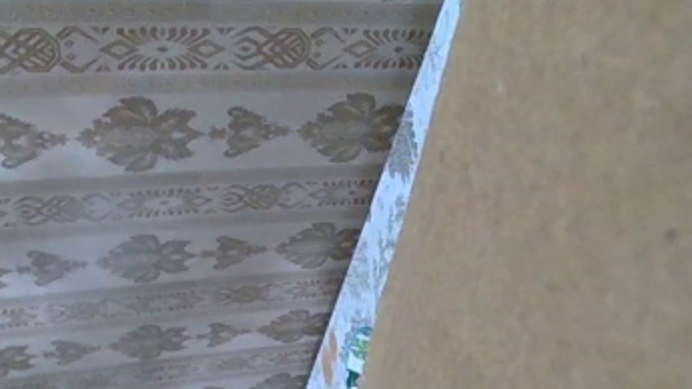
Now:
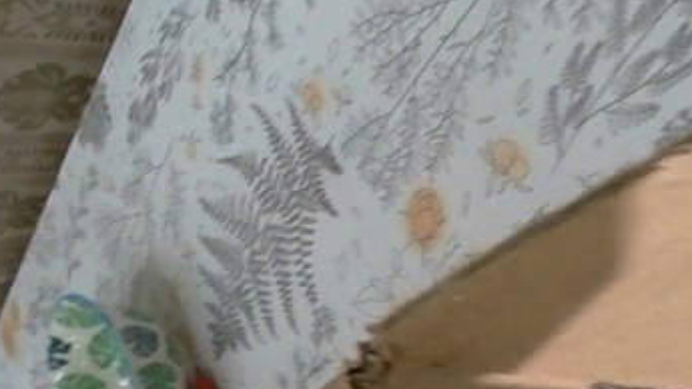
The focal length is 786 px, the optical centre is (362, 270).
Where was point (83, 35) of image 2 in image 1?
[391, 62]
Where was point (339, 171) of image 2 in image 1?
hidden
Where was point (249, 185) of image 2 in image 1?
hidden
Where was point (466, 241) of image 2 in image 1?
out of view
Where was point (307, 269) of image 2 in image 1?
hidden
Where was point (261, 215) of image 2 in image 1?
hidden
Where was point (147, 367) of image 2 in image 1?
out of view
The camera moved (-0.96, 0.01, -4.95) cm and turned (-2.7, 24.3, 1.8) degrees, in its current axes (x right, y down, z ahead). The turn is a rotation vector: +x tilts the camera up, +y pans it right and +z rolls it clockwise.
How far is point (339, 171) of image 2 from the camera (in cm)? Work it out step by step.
Same point in image 1: hidden, so can't triangulate
Depth by eye ≈ 33.4 cm
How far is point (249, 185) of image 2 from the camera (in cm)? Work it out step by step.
Same point in image 1: hidden, so can't triangulate
Depth by eye ≈ 38.7 cm
